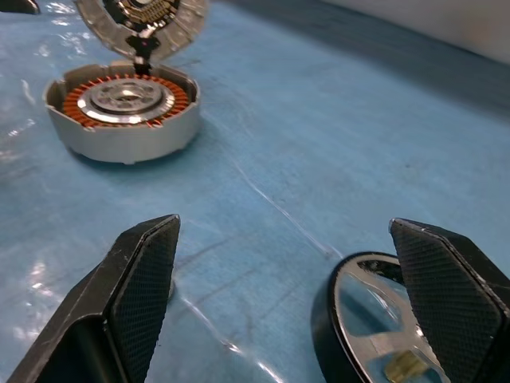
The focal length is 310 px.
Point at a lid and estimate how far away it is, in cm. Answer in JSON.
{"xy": [172, 23], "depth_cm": 22.7}
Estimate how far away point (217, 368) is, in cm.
12.7
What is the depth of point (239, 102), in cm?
28.0
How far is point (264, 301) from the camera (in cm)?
14.8
